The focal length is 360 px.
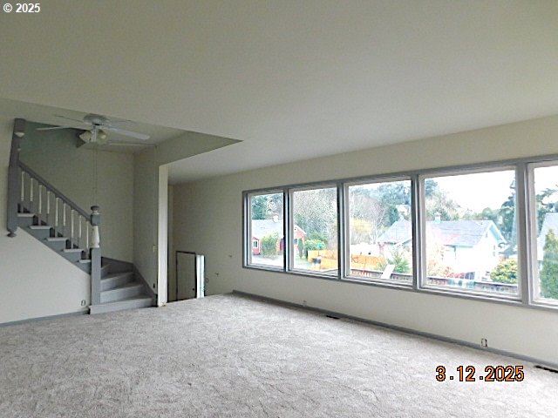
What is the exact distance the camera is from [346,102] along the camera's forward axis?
3.24 metres

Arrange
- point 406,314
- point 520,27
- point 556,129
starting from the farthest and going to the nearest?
1. point 406,314
2. point 556,129
3. point 520,27

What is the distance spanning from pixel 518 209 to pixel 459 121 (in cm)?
114

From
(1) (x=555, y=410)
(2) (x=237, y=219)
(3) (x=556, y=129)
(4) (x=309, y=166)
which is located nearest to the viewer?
(1) (x=555, y=410)

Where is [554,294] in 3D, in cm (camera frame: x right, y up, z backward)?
(281, -88, -364)

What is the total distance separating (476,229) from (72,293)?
6.00 meters

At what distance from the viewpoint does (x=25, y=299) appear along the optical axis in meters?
5.34

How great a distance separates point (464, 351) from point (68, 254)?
19.1 ft

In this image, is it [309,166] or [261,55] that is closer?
[261,55]

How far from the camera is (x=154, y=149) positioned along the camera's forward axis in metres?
6.70

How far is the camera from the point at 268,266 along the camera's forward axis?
22.6 feet

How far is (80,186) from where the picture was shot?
6922mm

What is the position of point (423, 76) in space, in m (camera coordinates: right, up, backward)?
(1.08, 1.00, -2.66)

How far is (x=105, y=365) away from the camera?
3.62m

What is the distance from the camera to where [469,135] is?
4.17 metres

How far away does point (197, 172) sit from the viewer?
23.9 feet

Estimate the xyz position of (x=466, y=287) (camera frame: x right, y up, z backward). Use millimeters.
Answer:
(2242, -946, -4266)

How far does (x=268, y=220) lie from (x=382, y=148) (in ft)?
9.06

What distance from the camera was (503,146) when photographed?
391 cm

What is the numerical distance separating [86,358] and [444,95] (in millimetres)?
4402

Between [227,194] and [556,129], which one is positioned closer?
[556,129]

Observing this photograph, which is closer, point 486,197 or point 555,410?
point 555,410

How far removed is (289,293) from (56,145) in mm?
4761
